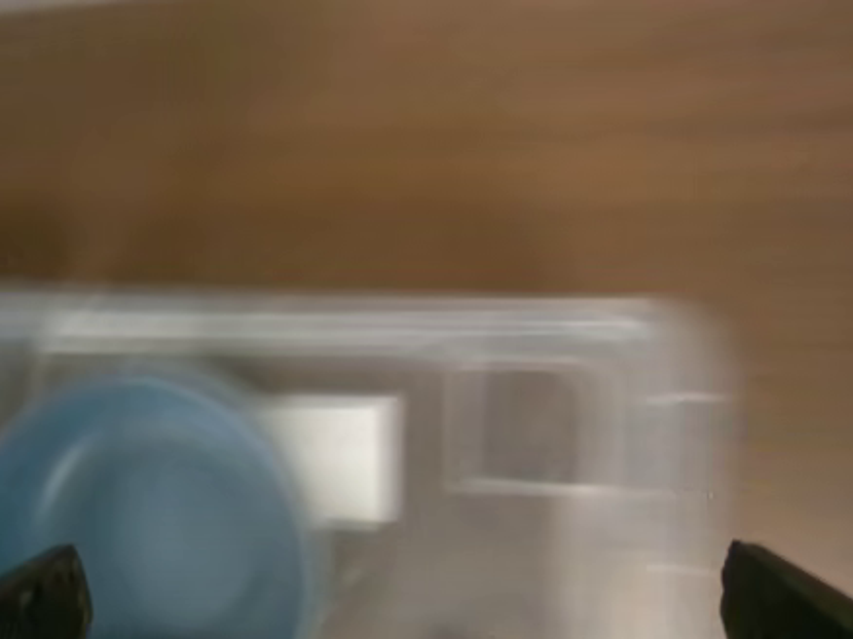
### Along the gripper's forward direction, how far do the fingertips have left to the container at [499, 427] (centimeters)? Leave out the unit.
23.6

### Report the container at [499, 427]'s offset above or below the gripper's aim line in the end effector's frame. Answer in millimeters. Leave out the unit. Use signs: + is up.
-119

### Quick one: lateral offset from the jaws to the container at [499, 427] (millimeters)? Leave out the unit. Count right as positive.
+59

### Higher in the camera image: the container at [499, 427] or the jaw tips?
the container at [499, 427]

